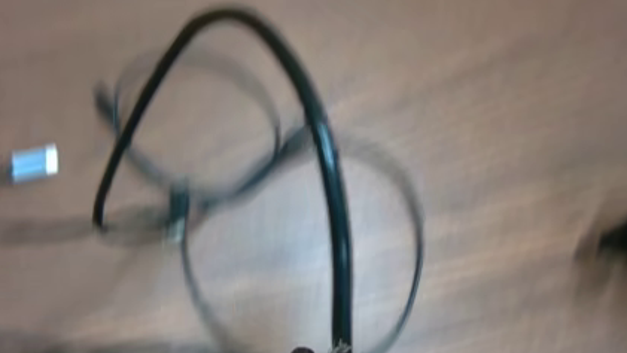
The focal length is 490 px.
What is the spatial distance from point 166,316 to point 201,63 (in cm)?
18.8

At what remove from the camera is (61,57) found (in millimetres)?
369

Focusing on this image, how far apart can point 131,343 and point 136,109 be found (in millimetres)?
163

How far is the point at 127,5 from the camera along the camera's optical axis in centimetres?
38.5

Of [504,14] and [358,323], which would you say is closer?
[358,323]

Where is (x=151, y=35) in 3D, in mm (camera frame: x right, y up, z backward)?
(-124, 108, -379)

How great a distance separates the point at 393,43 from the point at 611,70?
18.7cm

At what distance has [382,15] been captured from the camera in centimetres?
39.9

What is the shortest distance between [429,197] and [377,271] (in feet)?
0.227

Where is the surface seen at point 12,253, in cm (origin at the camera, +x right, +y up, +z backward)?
(-20.2, -5.2, -32.7)

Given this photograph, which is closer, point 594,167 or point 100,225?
point 100,225

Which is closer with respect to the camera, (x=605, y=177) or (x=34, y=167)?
(x=34, y=167)

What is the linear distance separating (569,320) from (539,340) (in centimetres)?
2.8

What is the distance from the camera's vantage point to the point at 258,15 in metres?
0.390

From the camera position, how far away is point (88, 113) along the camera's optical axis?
358mm

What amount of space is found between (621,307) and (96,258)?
0.382 m

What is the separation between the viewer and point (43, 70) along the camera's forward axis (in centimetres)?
36.5

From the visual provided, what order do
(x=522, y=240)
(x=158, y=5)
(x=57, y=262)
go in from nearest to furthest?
(x=57, y=262) → (x=522, y=240) → (x=158, y=5)

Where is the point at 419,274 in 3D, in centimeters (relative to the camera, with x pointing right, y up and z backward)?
(7.6, -7.1, -34.2)

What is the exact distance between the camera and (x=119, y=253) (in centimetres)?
33.3

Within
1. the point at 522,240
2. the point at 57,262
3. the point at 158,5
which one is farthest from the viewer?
the point at 158,5

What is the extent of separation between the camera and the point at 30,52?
0.368m

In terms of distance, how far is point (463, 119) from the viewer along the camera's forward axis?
14.94 inches
